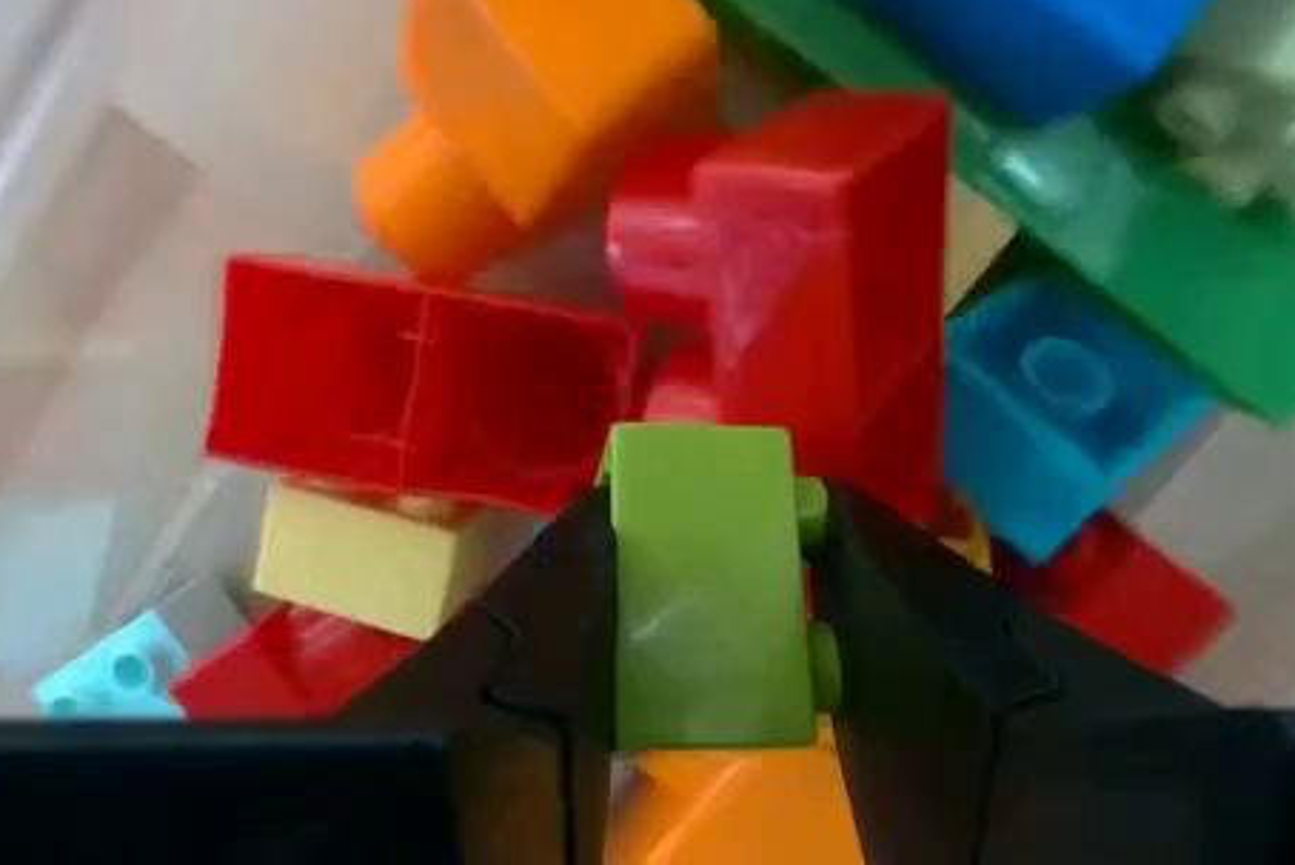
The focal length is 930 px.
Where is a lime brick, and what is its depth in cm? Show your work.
Pixel: (708, 583)
Endpoints: (705, 426), (717, 746)
Apparent size = √((717 − 705)² + (746 − 426)²) = 320 px
Actual size ≈ 3.1 cm
Distance = focal length × actual size ÷ apparent size = 930 × 3.1 ÷ 320 = 9.0 cm
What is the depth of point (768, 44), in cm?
12.8
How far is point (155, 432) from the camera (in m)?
0.188
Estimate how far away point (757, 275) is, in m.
0.104
